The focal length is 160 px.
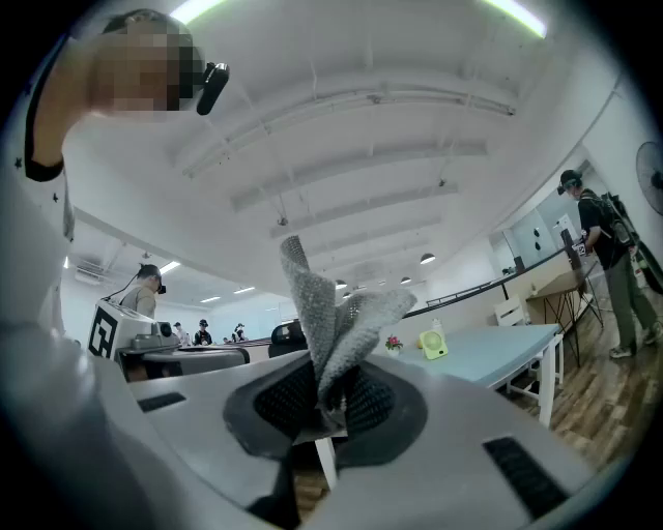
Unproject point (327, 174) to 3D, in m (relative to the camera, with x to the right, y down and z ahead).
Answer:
(-0.073, -1.642, 2.481)

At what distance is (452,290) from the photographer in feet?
16.736

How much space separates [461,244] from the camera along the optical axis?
4205 mm

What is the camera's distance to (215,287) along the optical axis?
15.967 feet

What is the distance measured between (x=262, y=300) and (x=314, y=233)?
11.829ft

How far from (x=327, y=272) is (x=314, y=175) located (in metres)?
4.493

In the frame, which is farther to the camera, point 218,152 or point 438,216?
point 438,216

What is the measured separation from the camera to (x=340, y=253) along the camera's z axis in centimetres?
552.3

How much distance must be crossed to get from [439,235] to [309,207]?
196.93 inches

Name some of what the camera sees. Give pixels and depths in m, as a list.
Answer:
- fan [431, 344]: 0.732 m

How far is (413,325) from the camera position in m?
1.129

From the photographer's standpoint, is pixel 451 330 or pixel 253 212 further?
pixel 253 212

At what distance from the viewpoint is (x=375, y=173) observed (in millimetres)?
2842

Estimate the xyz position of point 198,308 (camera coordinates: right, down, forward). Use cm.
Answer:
(-578.4, 176.6, 541.8)

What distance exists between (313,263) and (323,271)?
0.875 metres

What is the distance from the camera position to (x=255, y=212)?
9.811 feet

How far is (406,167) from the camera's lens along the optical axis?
274.0 centimetres

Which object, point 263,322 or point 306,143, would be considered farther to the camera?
point 263,322
